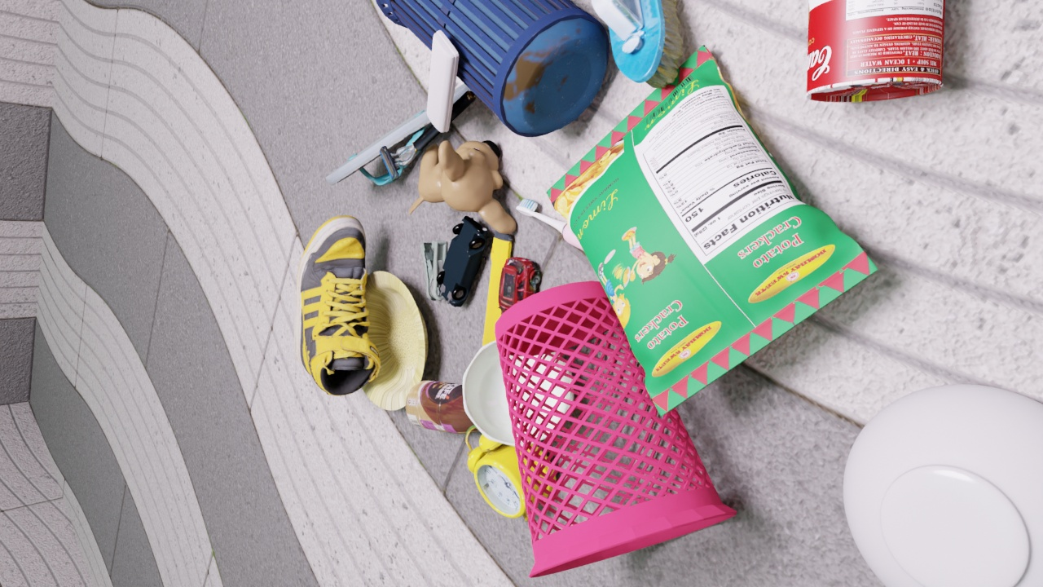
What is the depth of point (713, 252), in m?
0.577
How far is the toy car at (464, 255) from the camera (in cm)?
89.0
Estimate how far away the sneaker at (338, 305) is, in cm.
97.6
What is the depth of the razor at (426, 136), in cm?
83.6
